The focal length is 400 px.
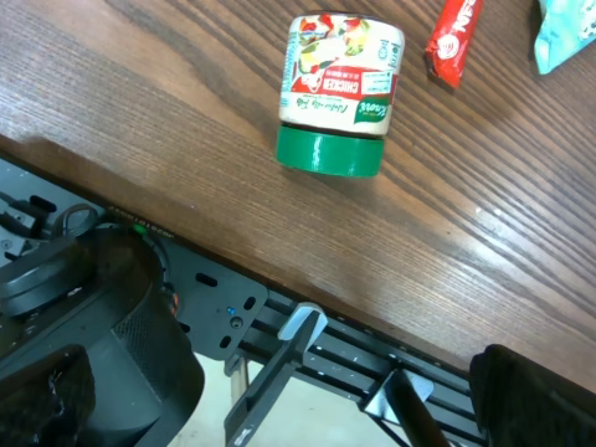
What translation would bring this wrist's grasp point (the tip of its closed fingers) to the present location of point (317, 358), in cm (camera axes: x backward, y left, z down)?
(-22.1, -1.8, 7.2)

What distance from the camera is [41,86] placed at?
24.5 centimetres

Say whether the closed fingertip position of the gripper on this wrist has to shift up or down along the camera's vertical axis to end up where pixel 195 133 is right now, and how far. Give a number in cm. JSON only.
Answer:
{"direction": "up", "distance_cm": 9.5}

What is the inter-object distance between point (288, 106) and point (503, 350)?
0.18 m

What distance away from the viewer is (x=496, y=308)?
360 millimetres

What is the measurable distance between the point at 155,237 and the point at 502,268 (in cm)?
28.3

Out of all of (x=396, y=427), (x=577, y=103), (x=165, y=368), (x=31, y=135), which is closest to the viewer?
(x=165, y=368)

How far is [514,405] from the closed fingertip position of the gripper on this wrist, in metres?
0.05

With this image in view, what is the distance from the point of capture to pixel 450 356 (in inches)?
14.49

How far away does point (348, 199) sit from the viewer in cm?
30.4

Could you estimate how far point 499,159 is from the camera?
0.32 m

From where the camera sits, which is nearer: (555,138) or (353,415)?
(555,138)

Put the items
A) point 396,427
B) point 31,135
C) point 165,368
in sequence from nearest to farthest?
point 165,368 < point 31,135 < point 396,427

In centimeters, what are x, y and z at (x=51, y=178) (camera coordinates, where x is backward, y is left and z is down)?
(-24.4, 15.3, -2.8)

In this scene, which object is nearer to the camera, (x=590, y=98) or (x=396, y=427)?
(x=590, y=98)

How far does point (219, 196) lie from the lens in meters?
0.29

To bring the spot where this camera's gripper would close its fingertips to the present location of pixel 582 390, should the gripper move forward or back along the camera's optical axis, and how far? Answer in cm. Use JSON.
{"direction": "back", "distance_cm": 2.5}

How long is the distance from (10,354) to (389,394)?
0.910 ft

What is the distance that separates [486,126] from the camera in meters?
0.31

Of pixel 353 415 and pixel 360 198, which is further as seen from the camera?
pixel 353 415

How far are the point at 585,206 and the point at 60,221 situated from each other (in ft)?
1.32

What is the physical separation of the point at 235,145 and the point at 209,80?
4.6cm

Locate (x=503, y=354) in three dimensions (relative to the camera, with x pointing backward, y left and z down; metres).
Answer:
(-0.089, -0.045, 0.029)

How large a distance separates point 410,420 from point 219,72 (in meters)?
0.28

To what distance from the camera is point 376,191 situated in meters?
0.31

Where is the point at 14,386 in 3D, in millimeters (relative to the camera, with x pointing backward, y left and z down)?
(-70, 51, 29)

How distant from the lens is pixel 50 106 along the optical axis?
0.25m
